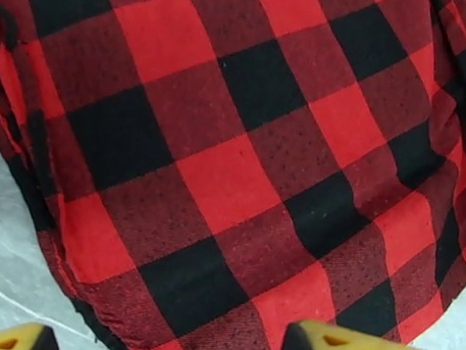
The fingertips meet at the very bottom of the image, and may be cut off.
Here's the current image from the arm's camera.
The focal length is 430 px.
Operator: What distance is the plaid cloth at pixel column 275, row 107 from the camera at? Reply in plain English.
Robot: Around 217 mm.
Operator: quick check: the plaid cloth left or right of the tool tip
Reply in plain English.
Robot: I'm going with right.
